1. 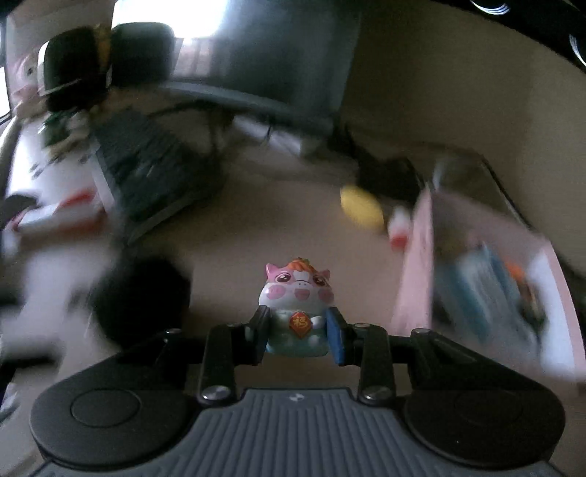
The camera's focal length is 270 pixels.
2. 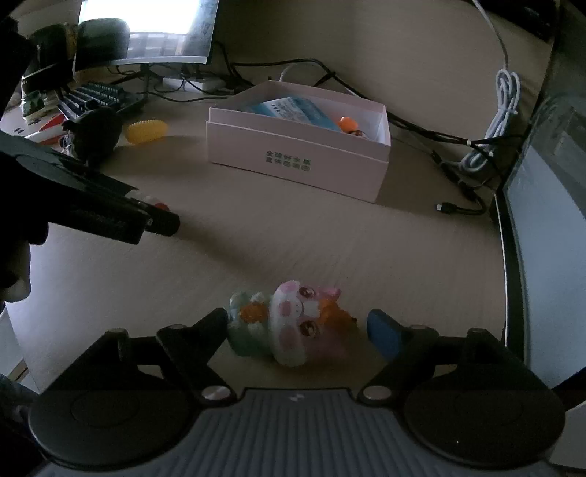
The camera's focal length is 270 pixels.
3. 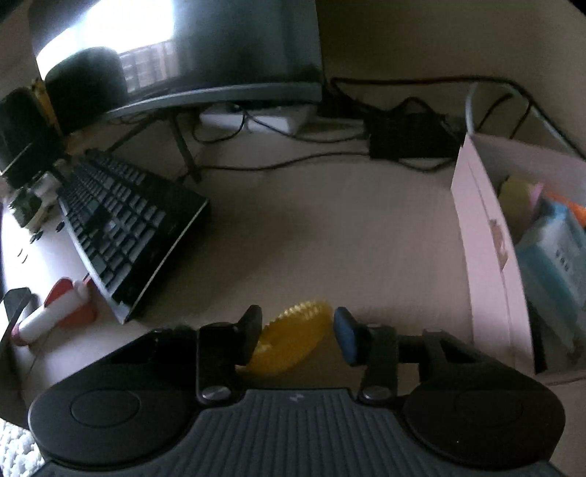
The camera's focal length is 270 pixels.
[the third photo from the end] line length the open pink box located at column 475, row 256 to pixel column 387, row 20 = 34.8 cm
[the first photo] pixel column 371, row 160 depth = 39.4 cm
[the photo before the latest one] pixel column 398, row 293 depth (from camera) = 20.8 cm
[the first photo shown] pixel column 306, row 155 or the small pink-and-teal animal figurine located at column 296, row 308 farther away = Pixel column 306, row 155
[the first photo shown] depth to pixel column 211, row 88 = 37.5 cm
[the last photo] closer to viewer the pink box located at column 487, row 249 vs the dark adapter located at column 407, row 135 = The pink box
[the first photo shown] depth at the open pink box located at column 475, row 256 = 21.5 cm
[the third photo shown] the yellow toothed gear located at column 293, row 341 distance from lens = 15.8 cm
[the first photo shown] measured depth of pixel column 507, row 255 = 27.9 cm
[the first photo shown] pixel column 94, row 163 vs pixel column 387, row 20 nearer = Pixel column 387, row 20
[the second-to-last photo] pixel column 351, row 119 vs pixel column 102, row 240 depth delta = 17.3 cm
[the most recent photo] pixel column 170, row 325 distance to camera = 20.6 cm
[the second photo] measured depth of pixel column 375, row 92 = 42.7 cm
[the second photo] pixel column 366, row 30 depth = 35.9 cm
